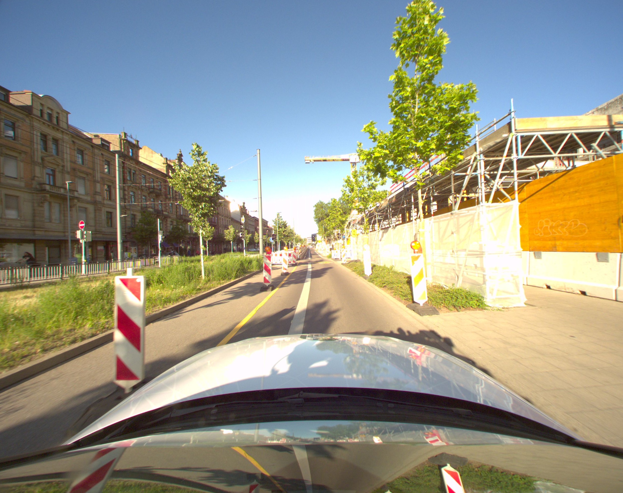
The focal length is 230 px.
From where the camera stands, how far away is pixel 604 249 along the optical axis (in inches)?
203

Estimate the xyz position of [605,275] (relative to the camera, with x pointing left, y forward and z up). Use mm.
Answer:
(-6338, 5107, -664)

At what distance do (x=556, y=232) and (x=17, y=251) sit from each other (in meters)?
40.3

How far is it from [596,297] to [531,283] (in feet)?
5.46

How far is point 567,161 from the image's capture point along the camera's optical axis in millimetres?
6300

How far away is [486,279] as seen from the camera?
515 cm

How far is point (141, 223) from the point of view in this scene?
114ft

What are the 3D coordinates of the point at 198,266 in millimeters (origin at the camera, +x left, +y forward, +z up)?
(6193, 12300, -1121)

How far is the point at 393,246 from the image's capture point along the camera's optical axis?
1181 centimetres

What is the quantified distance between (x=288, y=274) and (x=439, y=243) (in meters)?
8.03

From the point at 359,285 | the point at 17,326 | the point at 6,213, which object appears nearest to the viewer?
the point at 17,326

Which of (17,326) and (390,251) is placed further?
(390,251)

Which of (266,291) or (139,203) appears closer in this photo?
(266,291)

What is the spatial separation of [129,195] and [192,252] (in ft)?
67.5

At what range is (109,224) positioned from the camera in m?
35.0

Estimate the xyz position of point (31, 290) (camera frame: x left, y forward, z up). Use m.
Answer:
(12.15, 9.97, -1.90)

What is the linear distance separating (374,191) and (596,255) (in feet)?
35.5

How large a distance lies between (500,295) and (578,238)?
2.63 metres

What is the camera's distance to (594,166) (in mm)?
5211

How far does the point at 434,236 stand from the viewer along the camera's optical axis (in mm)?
7297

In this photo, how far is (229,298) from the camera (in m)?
7.04

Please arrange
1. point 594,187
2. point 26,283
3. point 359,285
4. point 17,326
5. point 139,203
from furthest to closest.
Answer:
point 139,203
point 26,283
point 359,285
point 594,187
point 17,326

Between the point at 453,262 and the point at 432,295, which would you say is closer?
the point at 432,295
